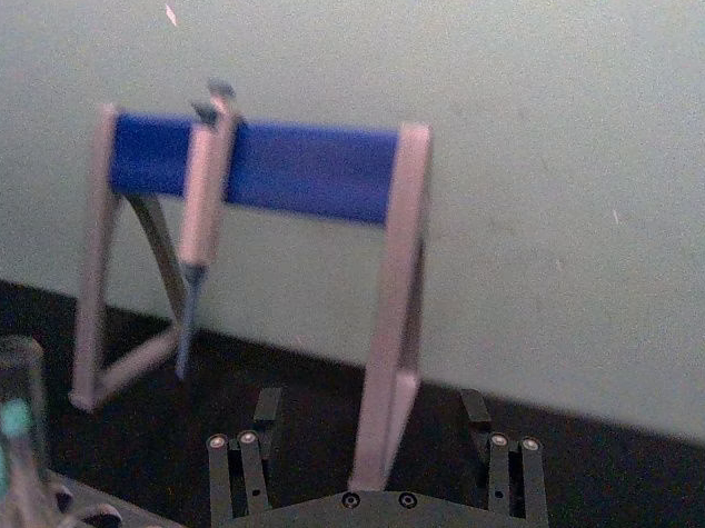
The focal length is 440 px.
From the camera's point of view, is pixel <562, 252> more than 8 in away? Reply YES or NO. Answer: YES.
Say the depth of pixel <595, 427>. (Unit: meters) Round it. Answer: Close to 0.43 m.
